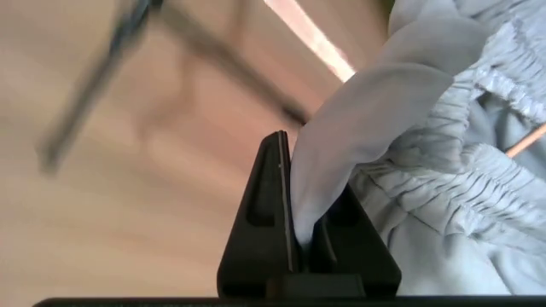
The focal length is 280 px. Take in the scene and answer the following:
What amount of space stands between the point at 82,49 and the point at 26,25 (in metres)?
0.074

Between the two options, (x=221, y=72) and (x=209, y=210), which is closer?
(x=221, y=72)

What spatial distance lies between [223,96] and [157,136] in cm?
17.0

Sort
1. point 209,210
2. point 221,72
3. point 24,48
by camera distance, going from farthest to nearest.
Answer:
point 209,210, point 221,72, point 24,48

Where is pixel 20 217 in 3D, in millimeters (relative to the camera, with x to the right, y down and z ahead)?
(-532, 134, 590)

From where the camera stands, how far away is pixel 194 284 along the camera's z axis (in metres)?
0.949

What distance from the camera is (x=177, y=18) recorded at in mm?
517

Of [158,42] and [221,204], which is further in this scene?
[221,204]

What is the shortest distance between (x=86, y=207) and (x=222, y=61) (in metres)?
0.453

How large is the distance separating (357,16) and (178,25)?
40.2 cm

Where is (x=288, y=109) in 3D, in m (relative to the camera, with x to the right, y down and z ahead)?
(0.050, -0.119, 0.731)

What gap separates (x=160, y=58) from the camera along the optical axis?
54.0 centimetres

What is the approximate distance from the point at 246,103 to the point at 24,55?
409 millimetres

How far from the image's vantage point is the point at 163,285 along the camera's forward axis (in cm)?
88.0

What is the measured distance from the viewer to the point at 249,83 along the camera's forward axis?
2.135 feet

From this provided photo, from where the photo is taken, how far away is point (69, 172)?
1.910 ft

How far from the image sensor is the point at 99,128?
553 millimetres

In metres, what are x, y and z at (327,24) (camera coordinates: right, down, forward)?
(0.122, -0.276, 0.584)

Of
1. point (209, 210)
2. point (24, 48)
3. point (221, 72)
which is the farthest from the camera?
point (209, 210)

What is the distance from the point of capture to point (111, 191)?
64.2 cm

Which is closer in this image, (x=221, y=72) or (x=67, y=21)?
(x=67, y=21)

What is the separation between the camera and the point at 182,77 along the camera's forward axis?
0.578 metres

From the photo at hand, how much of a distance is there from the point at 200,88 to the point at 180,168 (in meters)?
0.203
